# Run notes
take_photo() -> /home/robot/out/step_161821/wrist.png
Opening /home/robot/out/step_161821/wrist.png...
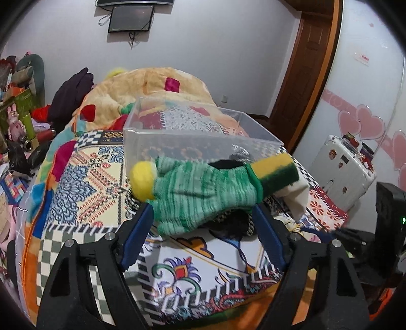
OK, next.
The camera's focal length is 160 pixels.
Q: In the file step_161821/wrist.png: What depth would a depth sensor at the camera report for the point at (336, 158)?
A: 58.6 cm
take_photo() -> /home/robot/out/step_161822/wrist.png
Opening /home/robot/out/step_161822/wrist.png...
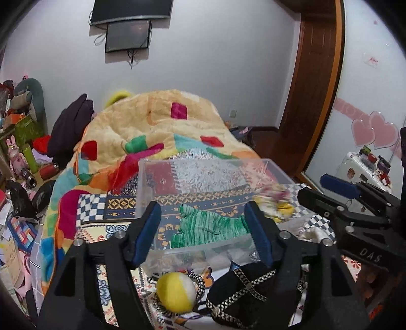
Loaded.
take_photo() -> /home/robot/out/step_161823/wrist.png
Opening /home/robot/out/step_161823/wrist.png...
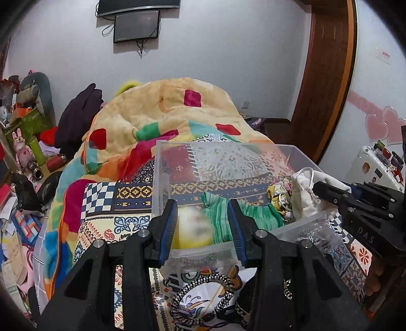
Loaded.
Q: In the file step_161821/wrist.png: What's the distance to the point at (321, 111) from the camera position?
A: 96.1 cm
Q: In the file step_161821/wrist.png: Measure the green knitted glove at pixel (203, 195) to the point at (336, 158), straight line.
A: 81.8 cm
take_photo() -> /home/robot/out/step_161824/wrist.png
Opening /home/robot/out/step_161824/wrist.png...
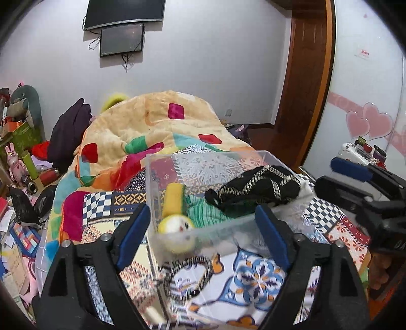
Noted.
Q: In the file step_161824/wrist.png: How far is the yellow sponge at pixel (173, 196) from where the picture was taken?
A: 22.5 cm
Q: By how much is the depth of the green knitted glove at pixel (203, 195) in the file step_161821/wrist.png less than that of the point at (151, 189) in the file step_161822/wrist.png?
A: 13.3 cm
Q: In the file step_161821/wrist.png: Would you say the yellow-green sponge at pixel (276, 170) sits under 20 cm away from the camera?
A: yes
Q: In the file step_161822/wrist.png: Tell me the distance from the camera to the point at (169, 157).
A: 38.6 cm
